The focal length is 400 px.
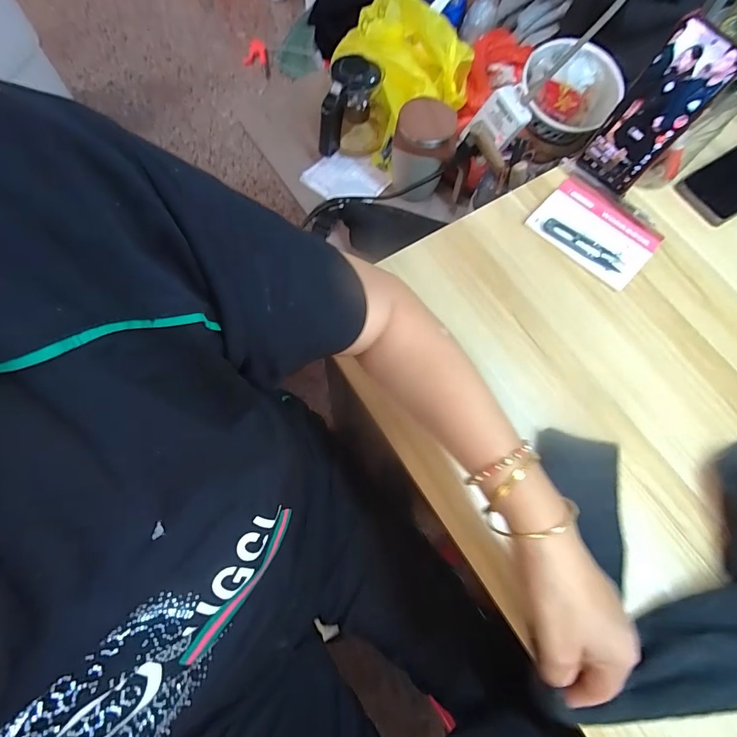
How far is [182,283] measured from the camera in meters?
0.160

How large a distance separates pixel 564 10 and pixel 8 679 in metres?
1.025

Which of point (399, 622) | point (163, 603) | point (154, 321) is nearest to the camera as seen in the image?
point (154, 321)

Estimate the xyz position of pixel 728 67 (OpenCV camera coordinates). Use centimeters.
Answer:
(34.2, -28.5, 38.5)

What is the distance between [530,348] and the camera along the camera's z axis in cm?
44.7

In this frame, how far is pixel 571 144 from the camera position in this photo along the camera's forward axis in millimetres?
620

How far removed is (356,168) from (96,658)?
75.1 centimetres

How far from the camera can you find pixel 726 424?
0.420 metres

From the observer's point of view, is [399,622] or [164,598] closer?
[164,598]

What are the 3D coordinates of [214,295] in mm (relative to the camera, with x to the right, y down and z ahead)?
(-69, -32, 179)

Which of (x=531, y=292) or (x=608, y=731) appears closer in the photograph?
(x=608, y=731)

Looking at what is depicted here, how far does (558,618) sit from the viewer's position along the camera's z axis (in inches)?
10.18

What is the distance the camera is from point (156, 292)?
0.152 meters

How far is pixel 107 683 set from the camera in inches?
7.36

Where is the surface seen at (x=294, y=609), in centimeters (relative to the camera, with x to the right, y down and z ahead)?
(-6.6, 21.6, 35.1)

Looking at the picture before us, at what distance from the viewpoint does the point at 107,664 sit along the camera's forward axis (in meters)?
0.189

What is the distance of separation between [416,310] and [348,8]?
1.063 m

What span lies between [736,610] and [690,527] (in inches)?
2.92

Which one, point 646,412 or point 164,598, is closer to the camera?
point 164,598

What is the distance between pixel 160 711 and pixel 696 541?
463 millimetres

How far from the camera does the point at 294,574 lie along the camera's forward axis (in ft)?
1.133

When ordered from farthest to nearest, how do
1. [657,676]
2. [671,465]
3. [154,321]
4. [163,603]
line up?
[671,465], [657,676], [163,603], [154,321]

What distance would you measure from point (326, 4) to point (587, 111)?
753 mm
